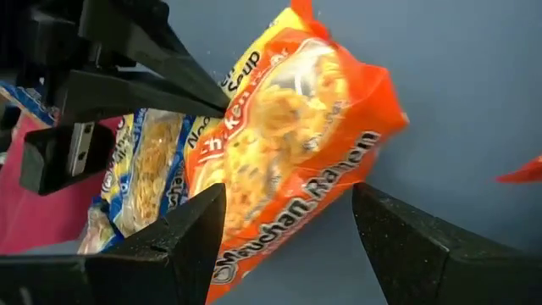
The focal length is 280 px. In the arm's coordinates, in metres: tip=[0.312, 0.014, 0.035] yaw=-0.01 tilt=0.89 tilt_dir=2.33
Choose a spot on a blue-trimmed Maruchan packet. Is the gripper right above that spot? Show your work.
Blue-trimmed Maruchan packet: pixel (25, 97)
Going straight down, the gripper lands at: (298, 197)
Gap right in the image ≈ -0.225 m
Gap up in the image ≈ 0.087 m
Image right, in the arm's axes = (cos(yaw), sin(yaw)) = (cos(-0.01), sin(-0.01)) = (1.000, -0.010)
Image up, in the arm's axes = (-sin(yaw), cos(yaw)) = (0.010, 1.000)
Move = gap right × image right + gap up × image up = -0.225 × (1.000, -0.010) + 0.087 × (0.010, 1.000) = (-0.224, 0.089) m
Target = tip + move = (0.312, 0.014) + (-0.224, 0.089) = (0.088, 0.103) m
Length of the move = √((-0.224)² + 0.089²) = 0.241 m
Lined up (within 0.02 m)? 0.241 ≥ 0.02, so no
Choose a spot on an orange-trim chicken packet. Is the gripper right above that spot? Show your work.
Orange-trim chicken packet: pixel (313, 117)
Going straight down, the gripper lands at: (298, 197)
Gap right in the image ≈ 0.012 m
Gap up in the image ≈ 0.030 m
Image right, in the arm's axes = (cos(yaw), sin(yaw)) = (cos(-0.01), sin(-0.01)) = (1.000, -0.010)
Image up, in the arm's axes = (-sin(yaw), cos(yaw)) = (0.010, 1.000)
Move = gap right × image right + gap up × image up = 0.012 × (1.000, -0.010) + 0.030 × (0.010, 1.000) = (0.012, 0.030) m
Target = tip + move = (0.312, 0.014) + (0.012, 0.030) = (0.324, 0.044) m
Length of the move = √(0.012² + 0.030²) = 0.032 m
Lined up (within 0.02 m)? 0.032 ≥ 0.02, so no
